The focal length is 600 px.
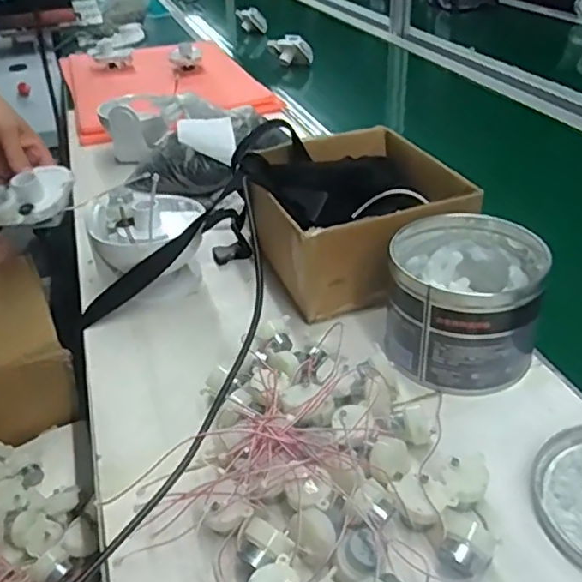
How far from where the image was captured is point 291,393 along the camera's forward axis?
0.453 meters

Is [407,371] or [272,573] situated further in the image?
[407,371]

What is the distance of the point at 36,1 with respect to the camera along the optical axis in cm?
156.8

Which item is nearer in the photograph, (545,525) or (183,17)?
(545,525)

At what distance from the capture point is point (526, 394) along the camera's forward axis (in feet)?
1.617

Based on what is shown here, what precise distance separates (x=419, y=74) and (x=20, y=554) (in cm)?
138.6

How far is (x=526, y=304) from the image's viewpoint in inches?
18.34

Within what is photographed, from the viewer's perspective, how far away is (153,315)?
61.7 cm

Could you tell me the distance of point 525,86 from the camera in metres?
1.163

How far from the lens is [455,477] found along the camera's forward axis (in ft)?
1.342

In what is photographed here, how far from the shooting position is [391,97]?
1.612 metres

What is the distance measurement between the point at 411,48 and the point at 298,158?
99.2cm

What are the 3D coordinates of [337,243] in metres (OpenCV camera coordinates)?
(0.042, -0.043, 0.546)

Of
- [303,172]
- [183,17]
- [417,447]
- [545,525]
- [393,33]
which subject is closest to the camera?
[545,525]

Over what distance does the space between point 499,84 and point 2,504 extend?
45.19 inches

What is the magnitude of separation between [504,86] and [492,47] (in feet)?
2.266

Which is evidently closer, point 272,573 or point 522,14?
point 272,573

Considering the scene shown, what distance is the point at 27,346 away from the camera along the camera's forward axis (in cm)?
66.4

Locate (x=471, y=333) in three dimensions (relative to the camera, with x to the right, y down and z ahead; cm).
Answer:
(14.2, 3.4, 47.7)

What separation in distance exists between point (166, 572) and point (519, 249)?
1.265 feet

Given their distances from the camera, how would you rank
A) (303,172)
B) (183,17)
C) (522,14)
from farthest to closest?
(183,17)
(522,14)
(303,172)

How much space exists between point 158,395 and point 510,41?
1685mm

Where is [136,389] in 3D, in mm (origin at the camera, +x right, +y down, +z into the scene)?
(-137, 88, 538)
